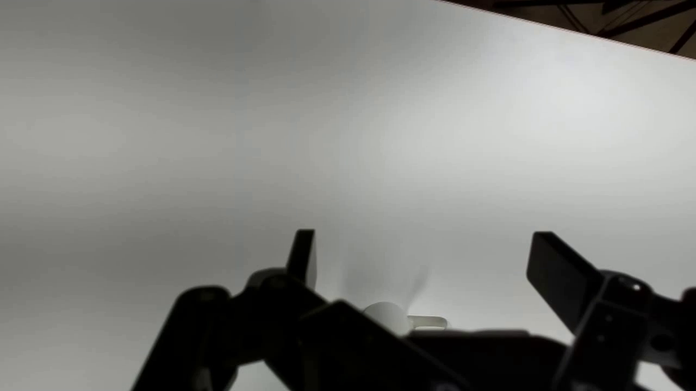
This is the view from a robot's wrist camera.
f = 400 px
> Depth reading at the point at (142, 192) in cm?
51.4cm
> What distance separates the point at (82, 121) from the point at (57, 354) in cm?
32.1cm
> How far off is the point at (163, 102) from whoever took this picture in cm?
49.6cm
